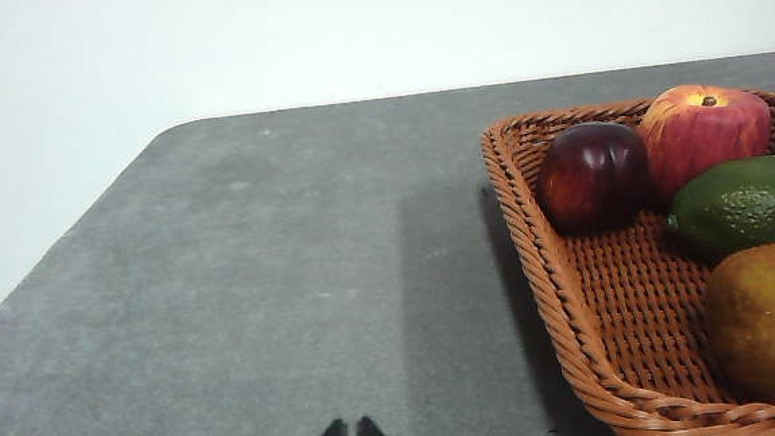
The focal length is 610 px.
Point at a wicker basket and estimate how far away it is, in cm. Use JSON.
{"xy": [617, 294], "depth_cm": 32.1}
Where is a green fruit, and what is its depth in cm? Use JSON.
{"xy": [723, 213], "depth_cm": 30.7}
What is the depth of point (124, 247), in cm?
46.5
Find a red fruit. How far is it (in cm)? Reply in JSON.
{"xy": [593, 180], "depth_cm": 34.2}
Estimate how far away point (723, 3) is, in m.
0.64
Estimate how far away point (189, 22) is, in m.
0.67
